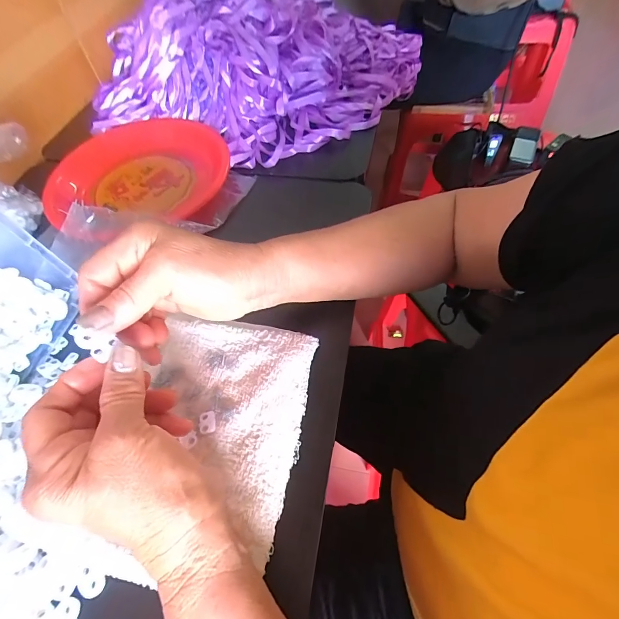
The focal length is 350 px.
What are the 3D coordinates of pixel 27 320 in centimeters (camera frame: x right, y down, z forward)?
(-27.2, 1.1, 32.7)

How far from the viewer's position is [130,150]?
500 millimetres

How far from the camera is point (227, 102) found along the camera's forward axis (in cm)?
48.4

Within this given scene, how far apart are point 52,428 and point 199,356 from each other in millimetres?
129

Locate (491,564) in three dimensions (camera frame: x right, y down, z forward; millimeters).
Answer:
(101, 143, 192)

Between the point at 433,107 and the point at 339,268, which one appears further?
the point at 433,107

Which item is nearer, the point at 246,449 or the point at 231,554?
the point at 231,554

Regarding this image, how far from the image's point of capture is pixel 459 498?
0.249 metres

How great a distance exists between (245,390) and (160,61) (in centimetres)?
47.3

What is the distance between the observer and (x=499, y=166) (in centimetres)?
85.9

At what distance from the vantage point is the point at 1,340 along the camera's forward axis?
310 mm

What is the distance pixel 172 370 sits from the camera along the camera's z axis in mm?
298

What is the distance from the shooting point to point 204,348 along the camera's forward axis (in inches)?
12.02

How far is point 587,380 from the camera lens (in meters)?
0.189

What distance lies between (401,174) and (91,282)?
4.448ft

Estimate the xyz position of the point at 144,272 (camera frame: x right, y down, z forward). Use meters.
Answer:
(-0.103, -0.023, 0.215)

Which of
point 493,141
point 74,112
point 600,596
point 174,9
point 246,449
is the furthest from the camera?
point 493,141

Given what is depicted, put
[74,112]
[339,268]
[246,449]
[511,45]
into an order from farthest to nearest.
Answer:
[511,45] → [74,112] → [339,268] → [246,449]

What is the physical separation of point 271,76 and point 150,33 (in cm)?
17.4

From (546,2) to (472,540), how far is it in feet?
5.677

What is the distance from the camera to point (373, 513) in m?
0.455

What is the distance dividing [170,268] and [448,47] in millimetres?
1078
